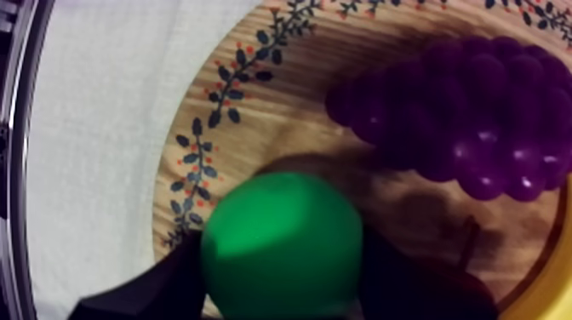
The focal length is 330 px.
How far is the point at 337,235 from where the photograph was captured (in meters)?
0.108

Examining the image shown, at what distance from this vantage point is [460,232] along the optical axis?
14.3cm

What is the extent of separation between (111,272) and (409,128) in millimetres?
189

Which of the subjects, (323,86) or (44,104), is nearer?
(323,86)

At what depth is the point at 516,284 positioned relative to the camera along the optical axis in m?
0.137

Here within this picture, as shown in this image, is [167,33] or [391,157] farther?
[167,33]

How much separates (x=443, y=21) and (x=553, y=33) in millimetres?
64

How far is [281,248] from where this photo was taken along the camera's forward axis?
10.2 centimetres

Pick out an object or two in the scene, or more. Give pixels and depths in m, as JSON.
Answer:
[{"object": "small red fruit", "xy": [473, 282], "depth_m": 0.141}, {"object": "pear", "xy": [281, 243], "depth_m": 0.103}, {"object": "board", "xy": [255, 111], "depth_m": 0.147}]

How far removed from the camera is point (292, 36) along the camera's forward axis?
0.142 m

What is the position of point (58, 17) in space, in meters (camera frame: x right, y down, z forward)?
(-0.166, -0.101, 0.172)

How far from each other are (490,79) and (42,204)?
0.271m

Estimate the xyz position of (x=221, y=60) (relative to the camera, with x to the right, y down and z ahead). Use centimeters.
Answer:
(-3.4, -4.6, 14.6)

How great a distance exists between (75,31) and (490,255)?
0.911 feet

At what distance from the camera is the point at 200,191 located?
0.501 feet

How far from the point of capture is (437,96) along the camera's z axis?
0.341 feet

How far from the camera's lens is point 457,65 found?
10.2cm

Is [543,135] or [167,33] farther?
[167,33]
